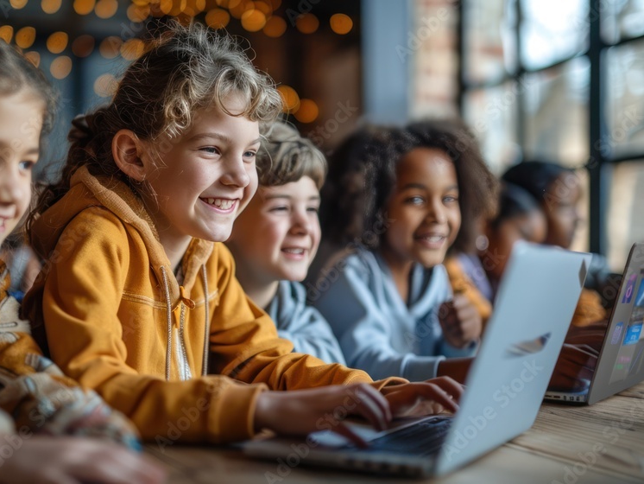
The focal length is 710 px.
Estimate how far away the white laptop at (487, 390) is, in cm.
66.5
